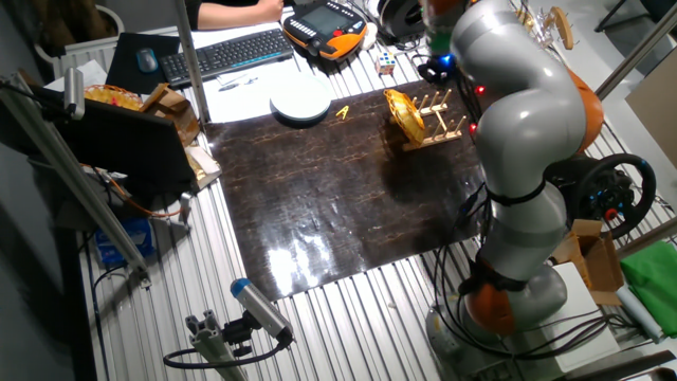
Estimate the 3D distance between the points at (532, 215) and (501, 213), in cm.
5.6
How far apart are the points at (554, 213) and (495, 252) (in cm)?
13.5
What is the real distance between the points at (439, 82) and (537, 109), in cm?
53.7
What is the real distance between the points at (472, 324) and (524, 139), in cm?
41.2
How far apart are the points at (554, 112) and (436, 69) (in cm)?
51.4
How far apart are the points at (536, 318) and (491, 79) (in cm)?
47.3
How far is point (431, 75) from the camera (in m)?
1.283
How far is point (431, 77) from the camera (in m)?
1.269
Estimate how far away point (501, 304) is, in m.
0.932
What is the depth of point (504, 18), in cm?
86.1
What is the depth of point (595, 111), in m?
0.792
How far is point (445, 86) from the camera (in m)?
1.301
